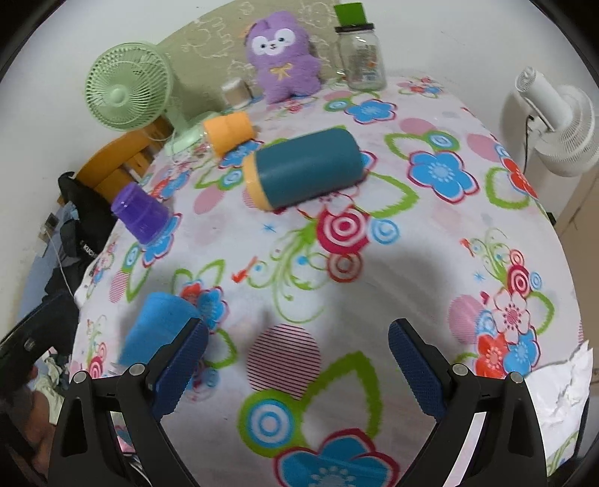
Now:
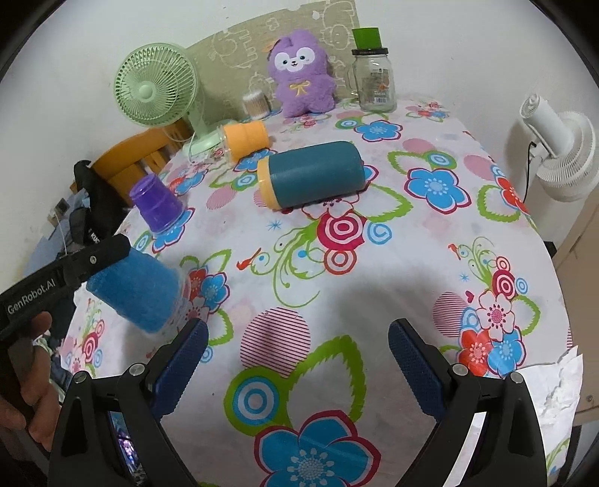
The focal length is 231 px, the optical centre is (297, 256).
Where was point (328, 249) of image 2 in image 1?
[330, 253]
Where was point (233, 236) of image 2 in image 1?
[225, 244]
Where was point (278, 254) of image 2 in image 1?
[276, 263]
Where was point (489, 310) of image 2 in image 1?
[505, 311]
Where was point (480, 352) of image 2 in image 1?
[496, 357]
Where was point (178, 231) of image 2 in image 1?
[167, 241]
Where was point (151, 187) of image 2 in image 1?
[133, 199]
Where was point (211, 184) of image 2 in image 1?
[196, 184]
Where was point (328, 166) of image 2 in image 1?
[323, 159]
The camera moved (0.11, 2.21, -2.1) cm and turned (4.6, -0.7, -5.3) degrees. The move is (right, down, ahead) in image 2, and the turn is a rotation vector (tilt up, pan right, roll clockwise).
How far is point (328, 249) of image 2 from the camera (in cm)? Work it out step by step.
In image 1: (330, 253)
Lens distortion: small
Without the rotation = (330, 253) rotated by (-4.6, 0.7, 5.3) degrees = (332, 275)
Disparity in y = 275 - 249 = 26 px
Pixels from centre = 275 - 256 = 19 px
Depth = (focal length × move down - pixels from centre × move ahead) / disparity = (231 × 2.21 - 19 × (-2.1)) / 26 = (510.51 - (-39.9)) / 26 = 550.41 / 26 = 21.2 cm
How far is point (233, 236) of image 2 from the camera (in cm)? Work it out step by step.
In image 1: (225, 244)
Lens distortion: small
Without the rotation = (225, 244) rotated by (-4.6, 0.7, 5.3) degrees = (229, 256)
Disparity in y = 256 - 236 = 20 px
Pixels from centre = 256 - 256 = 0 px
Depth = (focal length × move down - pixels from centre × move ahead) / disparity = (231 × 2.21 - 0 × (-2.1)) / 20 = (510.51 - 0) / 20 = 510.51 / 20 = 25.5 cm
